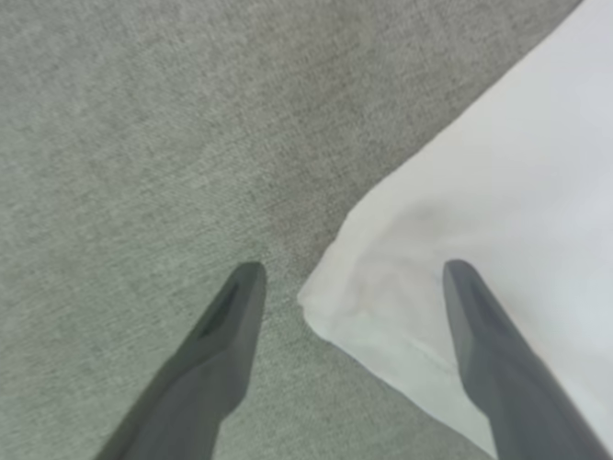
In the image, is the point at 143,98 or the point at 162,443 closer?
the point at 162,443

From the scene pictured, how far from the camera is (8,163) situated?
13.5 centimetres

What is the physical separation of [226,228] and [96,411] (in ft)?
0.222

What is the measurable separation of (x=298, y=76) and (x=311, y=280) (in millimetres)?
53

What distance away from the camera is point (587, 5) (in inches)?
4.09

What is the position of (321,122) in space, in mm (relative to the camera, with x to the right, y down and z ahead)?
(4, -28, 119)

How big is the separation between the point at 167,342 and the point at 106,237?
33 mm

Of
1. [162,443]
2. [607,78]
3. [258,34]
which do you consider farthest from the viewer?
[258,34]

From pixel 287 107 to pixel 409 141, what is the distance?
3.3 cm

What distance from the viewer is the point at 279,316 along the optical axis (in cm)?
12.5

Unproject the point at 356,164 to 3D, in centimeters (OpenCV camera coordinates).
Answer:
(1.3, -1.7, 11.8)

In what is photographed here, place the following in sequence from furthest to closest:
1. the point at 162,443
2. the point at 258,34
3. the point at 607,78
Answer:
the point at 258,34
the point at 607,78
the point at 162,443

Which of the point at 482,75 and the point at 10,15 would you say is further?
the point at 10,15

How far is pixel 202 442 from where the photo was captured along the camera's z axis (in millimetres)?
75

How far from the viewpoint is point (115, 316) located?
0.133m

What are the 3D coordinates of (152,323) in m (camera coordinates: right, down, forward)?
(-0.043, 0.026, 0.132)

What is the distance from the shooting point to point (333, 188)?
4.71 inches

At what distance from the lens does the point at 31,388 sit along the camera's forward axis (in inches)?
5.53

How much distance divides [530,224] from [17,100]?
139mm

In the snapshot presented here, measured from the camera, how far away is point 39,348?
13.9 centimetres

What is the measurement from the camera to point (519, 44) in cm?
10.8
